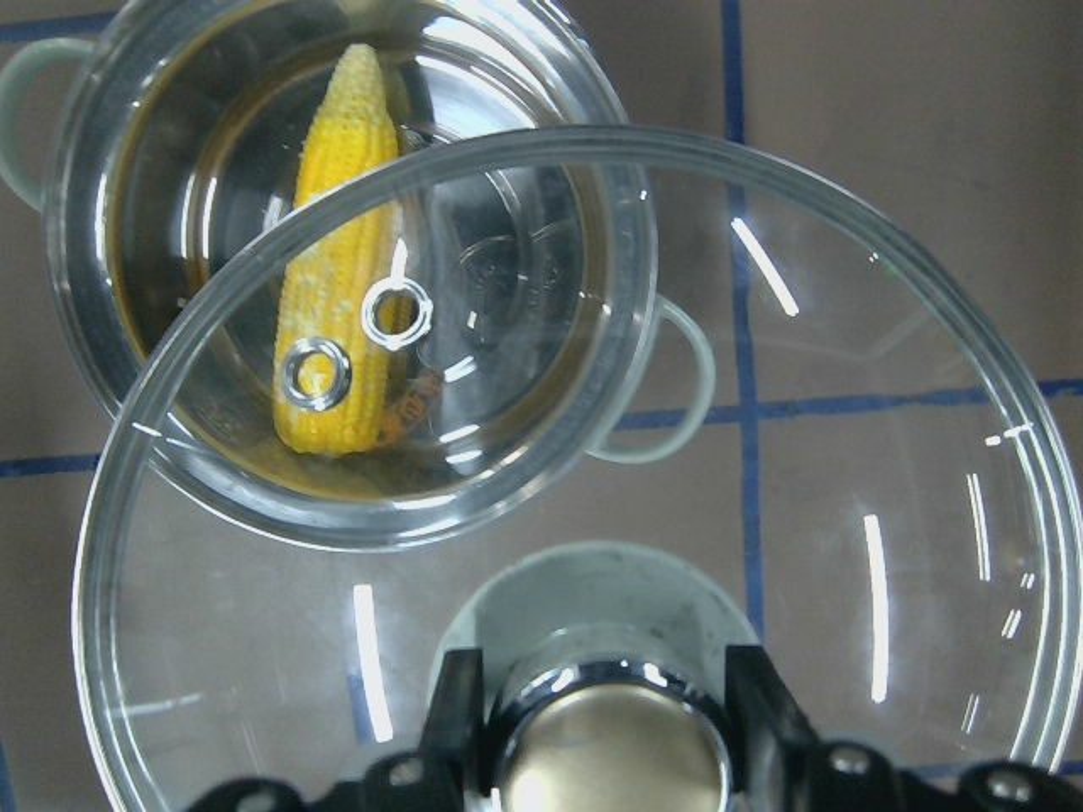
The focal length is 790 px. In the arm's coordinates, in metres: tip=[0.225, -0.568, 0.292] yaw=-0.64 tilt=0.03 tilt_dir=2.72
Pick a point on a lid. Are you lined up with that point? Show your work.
Lid: pixel (867, 511)
Going straight down, the gripper lands at: (602, 689)
Error right in the picture ≈ 0.164 m
Error up in the picture ≈ -0.043 m (measured in the arm's xy plane; from this camera angle, the point appears above the landing spot)
Picture right, in the arm's axes = (cos(yaw), sin(yaw)) = (cos(-0.64), sin(-0.64)) = (0.802, -0.597)
Picture up, in the arm's axes = (-sin(yaw), cos(yaw)) = (0.597, 0.802)
Move = error right × picture right + error up × picture up = 0.164 × (0.802, -0.597) + (-0.043) × (0.597, 0.802) = (0.106, -0.132) m
Target = tip + move = (0.225, -0.568) + (0.106, -0.132) = (0.331, -0.700) m
Length of the move = √(0.106² + (-0.132)²) = 0.169 m
Lined up (within 0.02 m)? 0.169 ≥ 0.02, so no
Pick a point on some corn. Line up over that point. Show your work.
Corn: pixel (351, 139)
Going straight down, the gripper lands at: (602, 689)
Error right in the picture ≈ -0.097 m
Error up in the picture ≈ 0.152 m
Picture right, in the arm's axes = (cos(yaw), sin(yaw)) = (cos(-0.64), sin(-0.64)) = (0.802, -0.597)
Picture up, in the arm's axes = (-sin(yaw), cos(yaw)) = (0.597, 0.802)
Move = error right × picture right + error up × picture up = -0.097 × (0.802, -0.597) + 0.152 × (0.597, 0.802) = (0.013, 0.180) m
Target = tip + move = (0.225, -0.568) + (0.013, 0.180) = (0.238, -0.388) m
Length of the move = √(0.013² + 0.180²) = 0.180 m
Already lined up (within 0.02 m)? 0.180 ≥ 0.02, so no
